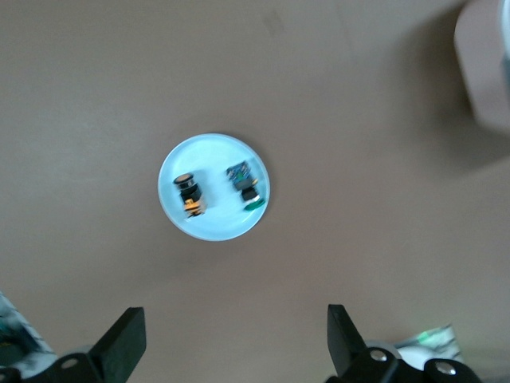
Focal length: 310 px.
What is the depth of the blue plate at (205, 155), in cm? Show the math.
Real size ≈ 18.5 cm
Edges: (174, 148), (253, 226)
Size in pixels = √((253 − 174)² + (226 − 148)²) = 111 px
Depth = focal length × real size / size in pixels = 310 × 18.5 / 111 = 51.7 cm
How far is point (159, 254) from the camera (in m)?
0.575
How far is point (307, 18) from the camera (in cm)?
45.0
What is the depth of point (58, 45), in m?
0.467
